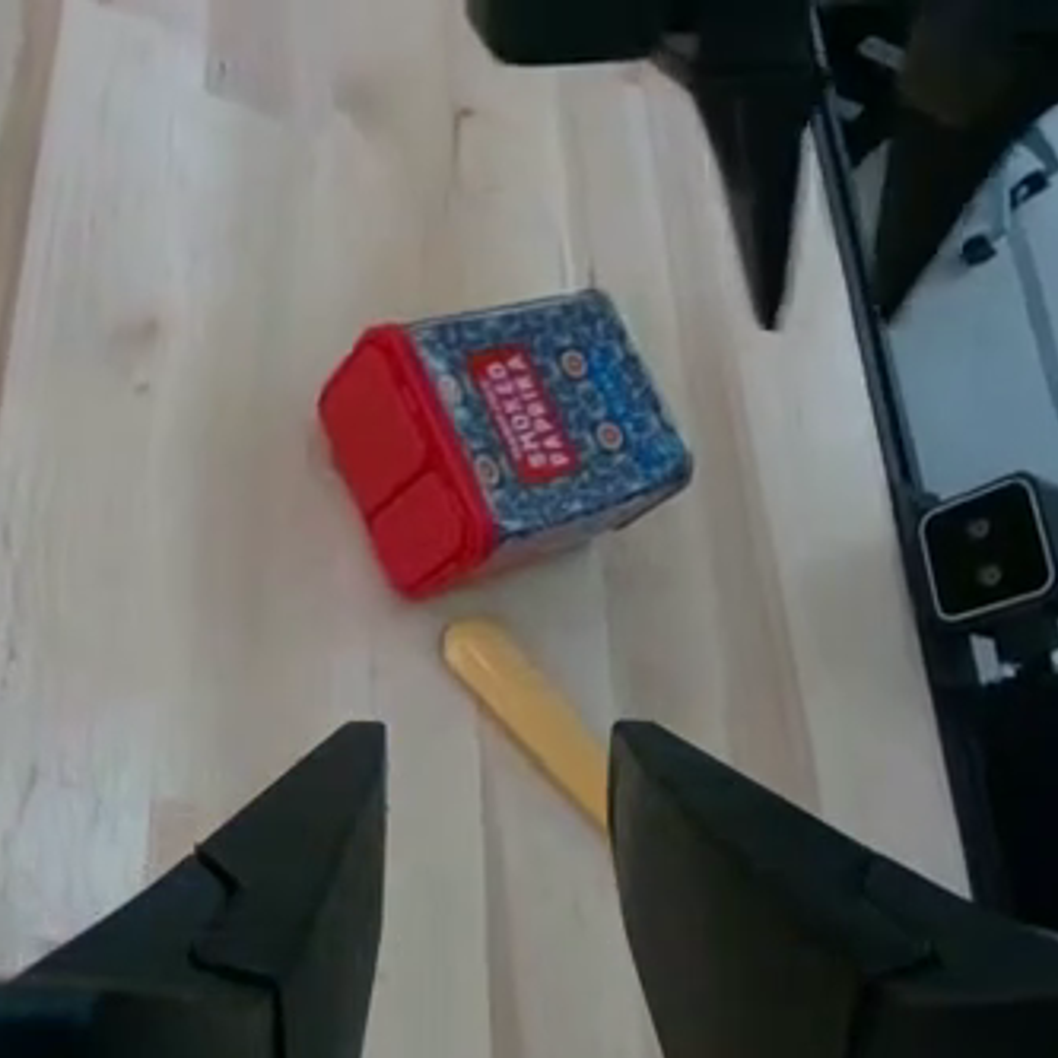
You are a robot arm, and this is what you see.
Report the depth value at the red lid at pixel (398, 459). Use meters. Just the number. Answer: 0.261
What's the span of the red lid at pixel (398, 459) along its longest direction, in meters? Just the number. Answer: 0.064
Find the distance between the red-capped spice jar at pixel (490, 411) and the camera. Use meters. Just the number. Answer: 0.262
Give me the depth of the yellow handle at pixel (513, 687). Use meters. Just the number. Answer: 0.284
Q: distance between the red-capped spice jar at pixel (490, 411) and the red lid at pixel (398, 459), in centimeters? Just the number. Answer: 2.6
